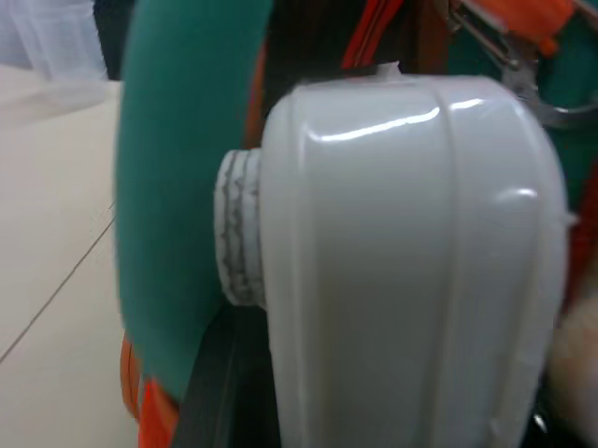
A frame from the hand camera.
- the surface at (206, 354) observed depth: 6.3 cm.
- distance between the surface at (395, 190) and the surface at (322, 324): 2.2 cm.
- estimated depth of the surface at (395, 190): 5.1 cm.
- the surface at (415, 247) depth estimate: 5.1 cm.
- the surface at (409, 218) depth (from camera): 5.1 cm.
- the surface at (322, 324) depth (from camera): 5.5 cm.
